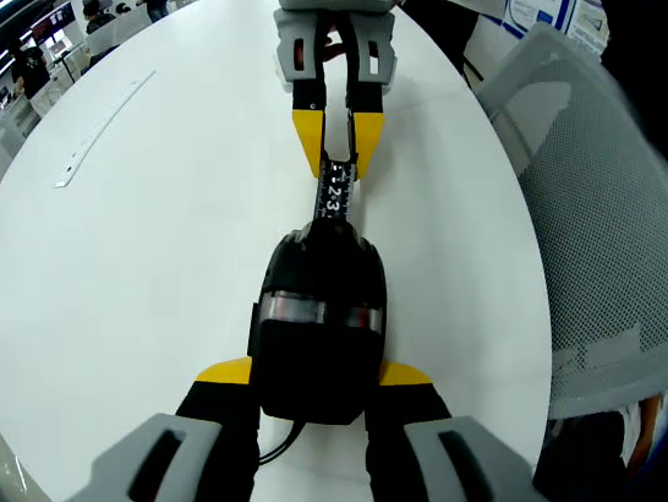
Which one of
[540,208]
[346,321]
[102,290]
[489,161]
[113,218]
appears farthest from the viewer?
[540,208]

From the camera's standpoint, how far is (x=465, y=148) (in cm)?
24.0

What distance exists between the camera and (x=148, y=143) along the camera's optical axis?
228 mm

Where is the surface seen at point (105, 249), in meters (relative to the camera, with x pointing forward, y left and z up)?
(0.171, 0.211, 0.000)

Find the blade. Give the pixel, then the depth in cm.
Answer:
(333,190), 16.1 cm

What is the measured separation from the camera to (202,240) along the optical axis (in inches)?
7.10

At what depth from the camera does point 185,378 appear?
0.450ft

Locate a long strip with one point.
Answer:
[104,129]

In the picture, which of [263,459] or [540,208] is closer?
[263,459]

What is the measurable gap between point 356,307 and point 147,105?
41.3cm

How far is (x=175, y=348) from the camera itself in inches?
5.72

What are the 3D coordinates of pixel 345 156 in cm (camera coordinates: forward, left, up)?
(22.2, -1.1, 8.5)

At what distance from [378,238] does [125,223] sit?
227 mm

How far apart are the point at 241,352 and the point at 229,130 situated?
8.46 inches

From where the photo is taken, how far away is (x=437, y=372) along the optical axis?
149 mm

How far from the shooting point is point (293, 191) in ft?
0.664

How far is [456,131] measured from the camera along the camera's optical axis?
0.252 meters

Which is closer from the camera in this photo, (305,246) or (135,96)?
(305,246)

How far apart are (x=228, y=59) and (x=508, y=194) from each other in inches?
18.00
